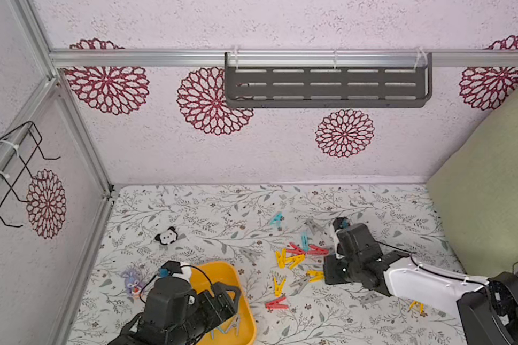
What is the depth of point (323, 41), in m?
0.940
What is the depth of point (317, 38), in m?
0.939
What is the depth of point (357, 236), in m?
0.764
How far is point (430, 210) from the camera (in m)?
1.189
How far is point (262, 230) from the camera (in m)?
1.134
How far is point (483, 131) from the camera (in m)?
1.057
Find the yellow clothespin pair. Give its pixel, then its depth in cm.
(283, 260), 105.1 cm
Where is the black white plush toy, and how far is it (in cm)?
(166, 237), 108.9 cm
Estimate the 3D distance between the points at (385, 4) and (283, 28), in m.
0.231
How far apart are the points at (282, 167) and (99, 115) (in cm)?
53.8
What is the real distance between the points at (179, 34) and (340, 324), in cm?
77.9
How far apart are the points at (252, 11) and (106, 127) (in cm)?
52.2
